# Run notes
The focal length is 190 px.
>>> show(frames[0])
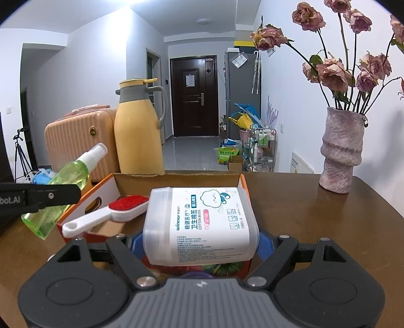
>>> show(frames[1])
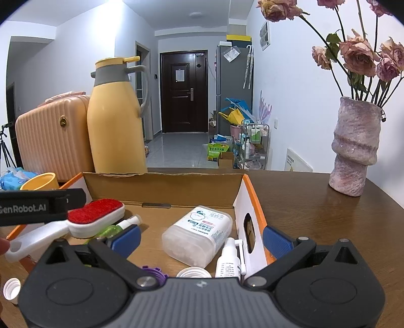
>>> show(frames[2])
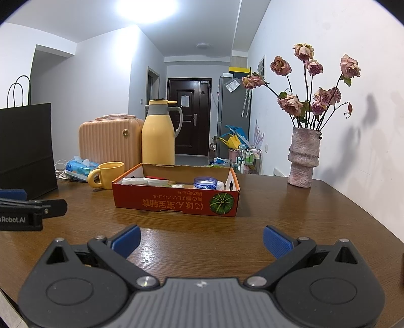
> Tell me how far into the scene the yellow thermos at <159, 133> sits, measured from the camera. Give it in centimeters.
Roughly 70.5 centimeters.
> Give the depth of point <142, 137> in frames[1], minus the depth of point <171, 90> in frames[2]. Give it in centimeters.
-408.9 centimeters.
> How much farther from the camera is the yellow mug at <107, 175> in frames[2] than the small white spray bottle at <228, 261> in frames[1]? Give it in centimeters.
37.5 centimeters.
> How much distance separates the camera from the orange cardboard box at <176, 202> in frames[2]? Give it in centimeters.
Roughly 45.4 centimeters.
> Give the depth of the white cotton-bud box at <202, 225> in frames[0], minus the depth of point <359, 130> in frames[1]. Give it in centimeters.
-18.4 centimeters.
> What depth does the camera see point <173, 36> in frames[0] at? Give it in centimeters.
Roughly 349.3 centimeters.
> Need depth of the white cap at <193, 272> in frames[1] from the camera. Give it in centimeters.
Roughly 19.5 centimeters.
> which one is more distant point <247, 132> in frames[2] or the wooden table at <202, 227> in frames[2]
Point <247, 132> in frames[2].
